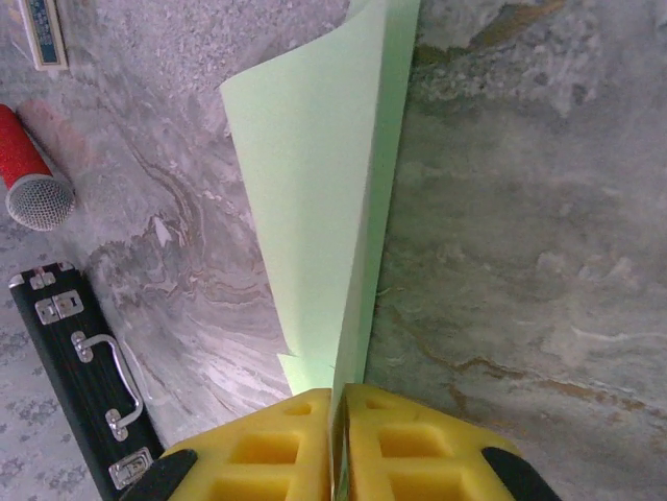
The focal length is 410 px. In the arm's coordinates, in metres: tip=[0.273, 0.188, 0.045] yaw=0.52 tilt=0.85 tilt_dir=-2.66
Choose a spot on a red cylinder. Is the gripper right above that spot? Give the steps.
Red cylinder: pixel (23, 167)
Spot straight below the gripper: (422, 348)
Gap right in the image ≈ -0.429 m
Gap up in the image ≈ -0.004 m
Image right, in the arm's axes = (cos(yaw), sin(yaw)) = (cos(0.52), sin(0.52)) = (0.868, 0.497)
Image up, in the arm's axes = (-sin(yaw), cos(yaw)) = (-0.497, 0.868)
Move = gap right · image right + gap up · image up = -0.429 · (0.868, 0.497) + (-0.004) · (-0.497, 0.868) = (-0.370, -0.217) m
Target = tip + move = (0.273, 0.188) + (-0.370, -0.217) = (-0.097, -0.029) m
Distance to move = √((-0.370)² + (-0.217)²) = 0.429 m
Lined up (within 0.02 m)? 0.429 ≥ 0.02, so no
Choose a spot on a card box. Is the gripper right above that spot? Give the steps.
Card box: pixel (42, 31)
Spot straight below the gripper: (422, 348)
Gap right in the image ≈ -0.278 m
Gap up in the image ≈ 0.098 m
Image right, in the arm's axes = (cos(yaw), sin(yaw)) = (cos(0.52), sin(0.52)) = (0.868, 0.497)
Image up, in the arm's axes = (-sin(yaw), cos(yaw)) = (-0.497, 0.868)
Move = gap right · image right + gap up · image up = -0.278 · (0.868, 0.497) + 0.098 · (-0.497, 0.868) = (-0.290, -0.053) m
Target = tip + move = (0.273, 0.188) + (-0.290, -0.053) = (-0.017, 0.135) m
Distance to move = √((-0.290)² + (-0.053)²) = 0.295 m
Lined up (within 0.02 m)? 0.295 ≥ 0.02, so no
